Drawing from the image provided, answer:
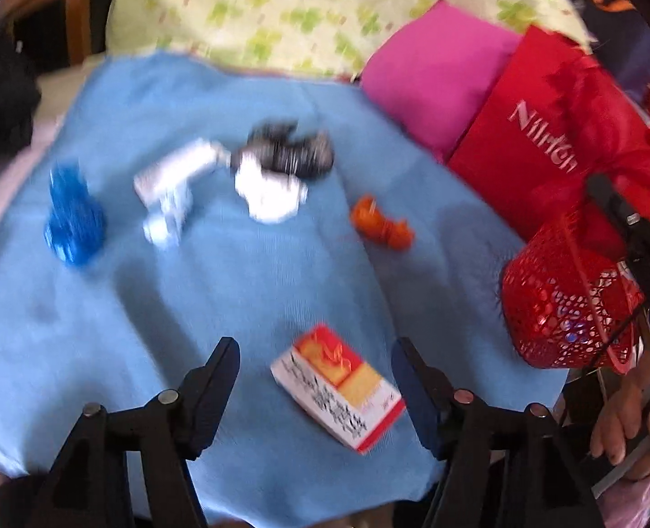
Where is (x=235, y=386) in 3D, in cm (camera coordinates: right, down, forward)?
(-6.4, 8.8, 17.7)

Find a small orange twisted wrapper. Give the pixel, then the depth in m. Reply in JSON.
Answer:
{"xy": [381, 223], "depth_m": 0.280}

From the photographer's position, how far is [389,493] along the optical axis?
0.151 m

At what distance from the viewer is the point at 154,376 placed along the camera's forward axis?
0.540 ft

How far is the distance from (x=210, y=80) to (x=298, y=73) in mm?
269

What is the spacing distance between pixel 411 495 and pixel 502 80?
507 mm

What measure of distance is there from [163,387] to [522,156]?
1.649 ft

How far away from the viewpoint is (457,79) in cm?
35.7

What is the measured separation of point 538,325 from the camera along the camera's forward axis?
22.4 cm

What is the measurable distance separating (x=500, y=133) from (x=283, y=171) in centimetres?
33.1

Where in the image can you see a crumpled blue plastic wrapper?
(73, 220)

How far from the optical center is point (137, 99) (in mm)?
382

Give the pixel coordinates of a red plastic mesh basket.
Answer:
(563, 295)

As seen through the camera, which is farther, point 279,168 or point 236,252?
point 279,168

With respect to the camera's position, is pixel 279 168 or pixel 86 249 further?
pixel 279 168

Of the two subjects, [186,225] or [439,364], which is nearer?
[439,364]

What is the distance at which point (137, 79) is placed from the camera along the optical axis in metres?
0.373

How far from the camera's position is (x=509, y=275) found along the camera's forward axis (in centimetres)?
29.4

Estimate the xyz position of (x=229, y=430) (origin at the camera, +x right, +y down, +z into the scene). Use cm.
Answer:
(-6.5, 11.5, 15.7)

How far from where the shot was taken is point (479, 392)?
217 mm
